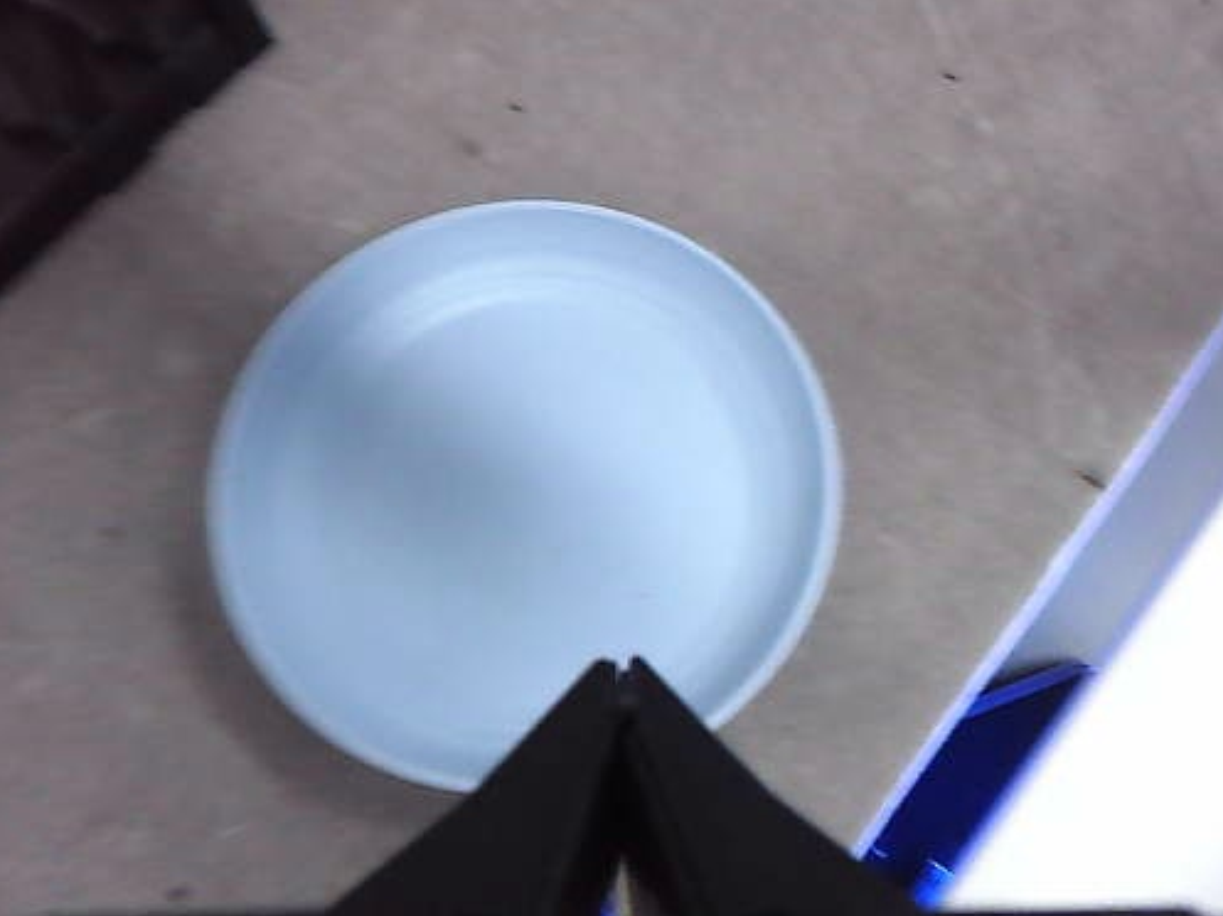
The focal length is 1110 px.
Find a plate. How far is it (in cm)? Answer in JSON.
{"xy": [527, 449], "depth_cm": 38.3}
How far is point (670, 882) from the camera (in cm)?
8.8
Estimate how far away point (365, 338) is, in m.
0.397
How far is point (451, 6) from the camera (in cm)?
45.5
